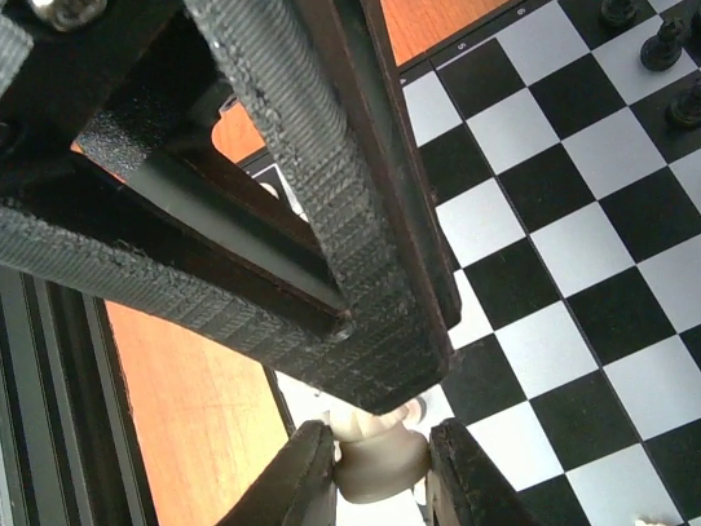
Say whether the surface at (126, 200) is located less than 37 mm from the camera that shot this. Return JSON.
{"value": false}
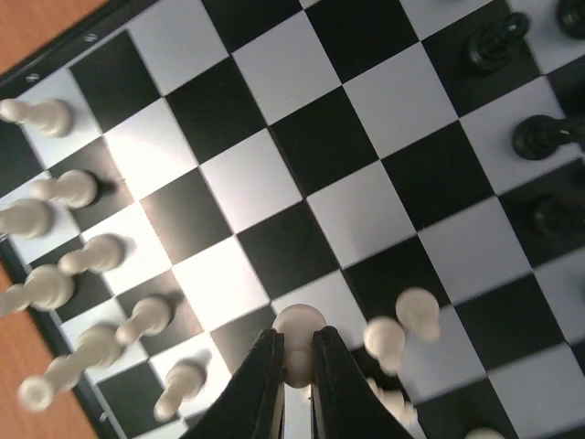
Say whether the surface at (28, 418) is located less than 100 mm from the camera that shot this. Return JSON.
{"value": false}
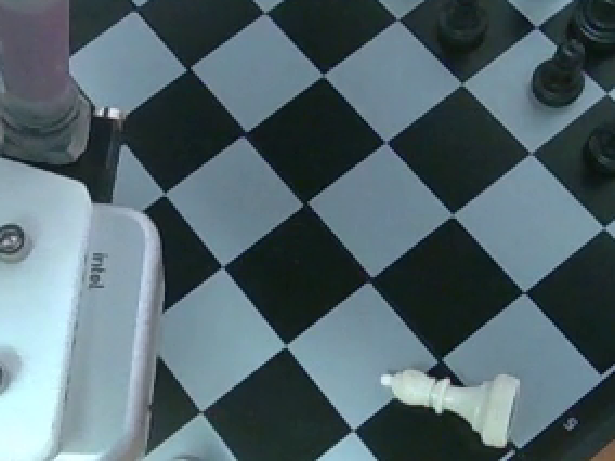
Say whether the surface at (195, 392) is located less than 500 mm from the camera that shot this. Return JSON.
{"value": true}
